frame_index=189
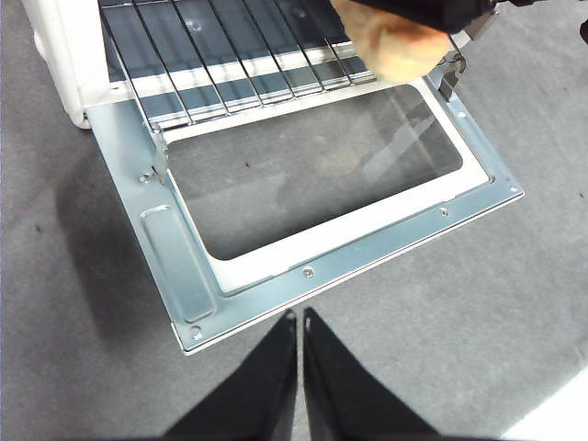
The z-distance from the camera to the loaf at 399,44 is 246 mm.
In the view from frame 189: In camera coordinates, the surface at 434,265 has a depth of 341 mm.
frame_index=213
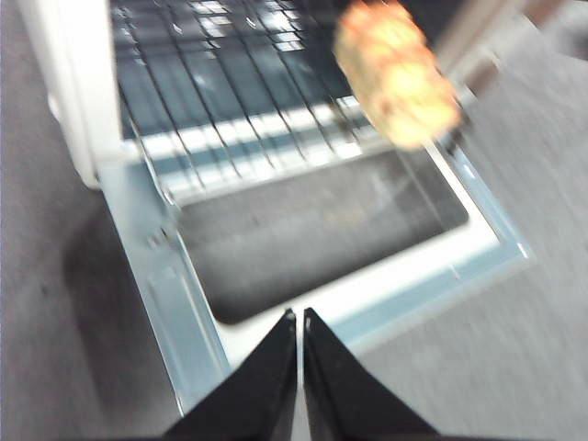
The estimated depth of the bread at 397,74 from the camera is 272 mm.
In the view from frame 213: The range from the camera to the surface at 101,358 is 252 mm.
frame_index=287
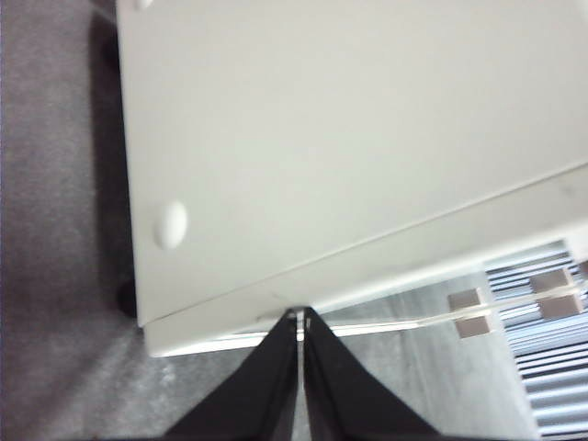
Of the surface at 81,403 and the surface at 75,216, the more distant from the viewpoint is the surface at 75,216.
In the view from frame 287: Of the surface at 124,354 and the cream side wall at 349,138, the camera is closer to the cream side wall at 349,138.
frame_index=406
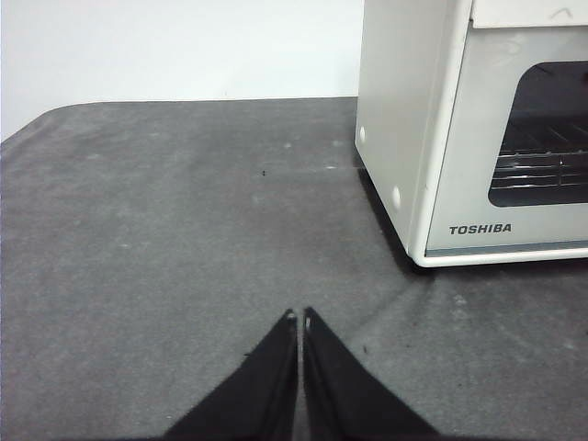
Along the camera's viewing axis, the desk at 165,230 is 374 mm out.
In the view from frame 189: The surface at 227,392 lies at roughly 77 mm from the camera.
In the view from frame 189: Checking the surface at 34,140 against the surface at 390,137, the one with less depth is the surface at 34,140.
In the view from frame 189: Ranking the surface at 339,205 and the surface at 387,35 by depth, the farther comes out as the surface at 339,205.
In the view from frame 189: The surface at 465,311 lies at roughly 332 mm from the camera.
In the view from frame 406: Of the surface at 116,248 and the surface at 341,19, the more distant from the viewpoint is the surface at 341,19.
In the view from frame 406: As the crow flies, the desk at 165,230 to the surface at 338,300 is 174 mm.
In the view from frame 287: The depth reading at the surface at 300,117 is 139 mm.
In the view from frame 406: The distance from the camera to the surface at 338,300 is 297 mm.
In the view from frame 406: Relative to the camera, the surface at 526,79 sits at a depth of 225 mm.
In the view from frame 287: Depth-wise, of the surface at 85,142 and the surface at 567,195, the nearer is the surface at 567,195.
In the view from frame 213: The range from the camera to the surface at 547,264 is 402 mm.
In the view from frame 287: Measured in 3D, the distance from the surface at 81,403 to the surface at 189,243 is 82 mm.
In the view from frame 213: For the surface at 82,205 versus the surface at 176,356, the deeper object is the surface at 82,205.
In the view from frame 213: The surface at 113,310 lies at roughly 267 mm from the camera.
